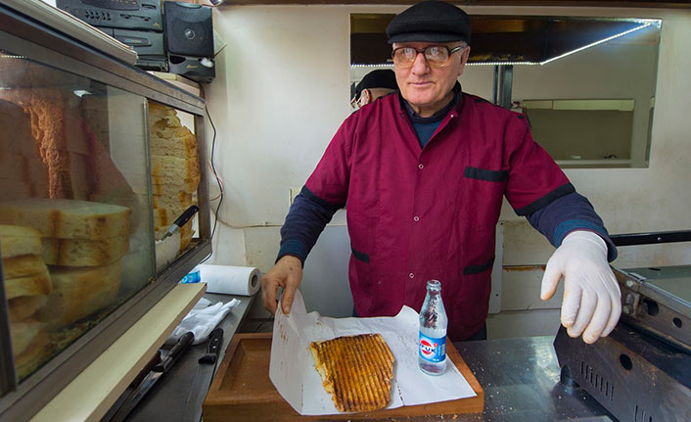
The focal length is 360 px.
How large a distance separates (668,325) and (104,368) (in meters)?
1.15

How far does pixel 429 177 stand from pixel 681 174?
218 centimetres

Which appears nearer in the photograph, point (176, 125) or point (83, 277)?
point (83, 277)

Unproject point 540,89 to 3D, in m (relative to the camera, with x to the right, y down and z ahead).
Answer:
(2.00, -1.24, 3.68)

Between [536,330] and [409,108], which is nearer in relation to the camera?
[409,108]

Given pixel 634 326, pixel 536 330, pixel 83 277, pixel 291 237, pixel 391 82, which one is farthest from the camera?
pixel 536 330

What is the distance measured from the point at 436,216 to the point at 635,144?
6.94 feet

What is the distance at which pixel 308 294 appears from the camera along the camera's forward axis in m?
2.26

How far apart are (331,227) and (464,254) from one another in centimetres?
93

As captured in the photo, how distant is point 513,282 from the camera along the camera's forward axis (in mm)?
2430

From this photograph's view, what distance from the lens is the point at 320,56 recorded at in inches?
84.4

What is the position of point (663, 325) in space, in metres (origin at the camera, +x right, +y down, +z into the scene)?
(0.70, 0.25, 0.80)

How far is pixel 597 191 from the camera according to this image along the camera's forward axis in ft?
7.91

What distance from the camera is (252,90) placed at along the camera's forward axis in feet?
7.03

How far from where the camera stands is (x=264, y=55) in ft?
6.95

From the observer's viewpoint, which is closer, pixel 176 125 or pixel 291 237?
pixel 176 125

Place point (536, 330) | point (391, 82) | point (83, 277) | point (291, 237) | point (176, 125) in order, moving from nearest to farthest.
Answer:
point (83, 277), point (176, 125), point (291, 237), point (391, 82), point (536, 330)

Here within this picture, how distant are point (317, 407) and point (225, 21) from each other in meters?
2.09

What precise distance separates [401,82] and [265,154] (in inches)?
41.2

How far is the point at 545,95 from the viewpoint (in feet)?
12.1

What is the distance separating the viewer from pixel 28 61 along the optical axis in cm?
65

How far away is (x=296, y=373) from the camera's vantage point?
937 millimetres

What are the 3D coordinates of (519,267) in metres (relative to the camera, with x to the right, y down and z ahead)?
(1.17, 0.38, 2.43)
